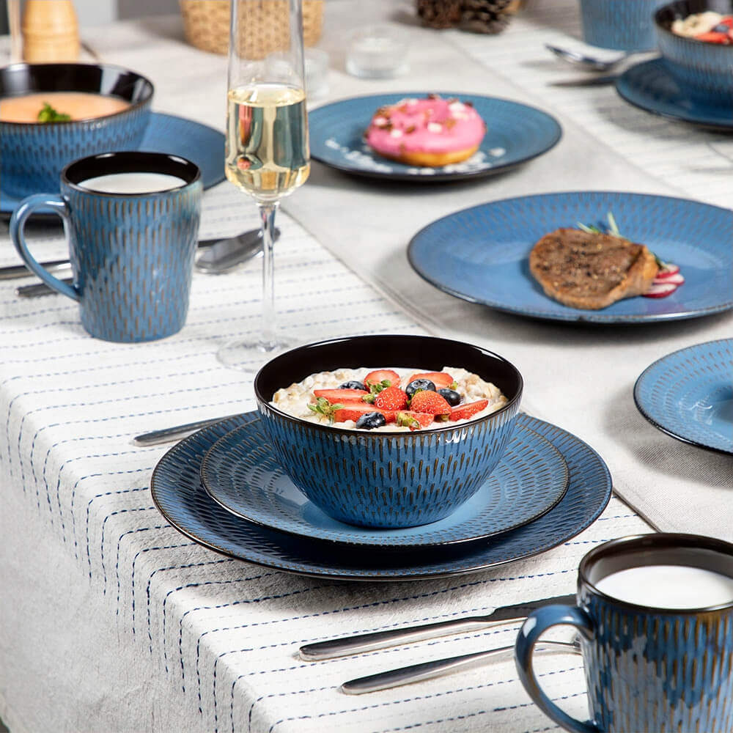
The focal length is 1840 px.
the blue dinner plate at column 370, row 563 measured length (mm)	234
depth order the blue bowl with berries at column 388, row 423 vs the spoon at column 204, row 260 - farther	spoon
Distance (the spoon at column 204, row 260, the blue bowl with berries at column 388, row 423) (mm)	463
